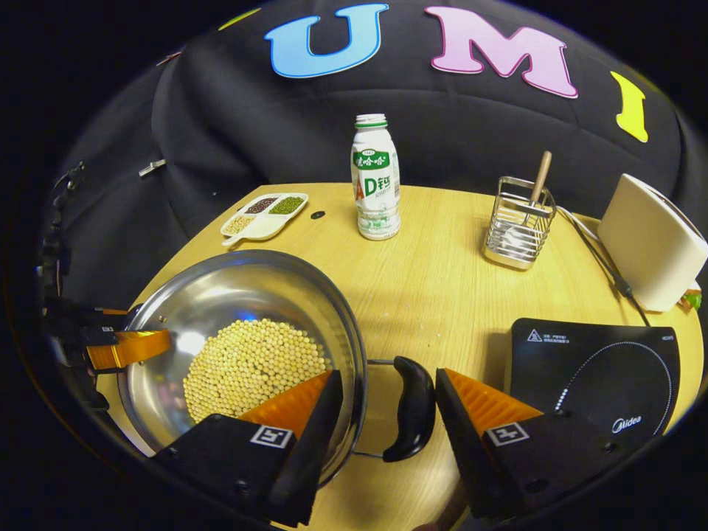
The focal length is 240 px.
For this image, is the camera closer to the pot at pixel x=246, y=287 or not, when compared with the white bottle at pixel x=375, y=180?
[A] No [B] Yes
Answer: [B]
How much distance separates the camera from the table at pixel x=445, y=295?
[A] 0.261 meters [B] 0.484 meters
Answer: [A]
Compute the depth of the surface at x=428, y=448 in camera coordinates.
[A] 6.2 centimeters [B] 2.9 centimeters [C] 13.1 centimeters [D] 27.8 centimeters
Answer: [C]
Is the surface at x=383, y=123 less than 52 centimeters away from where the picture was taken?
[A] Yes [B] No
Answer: [A]
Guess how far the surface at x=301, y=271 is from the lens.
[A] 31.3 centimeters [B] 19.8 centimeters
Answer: [B]
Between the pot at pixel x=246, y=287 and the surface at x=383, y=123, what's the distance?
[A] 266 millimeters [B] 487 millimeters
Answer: [A]
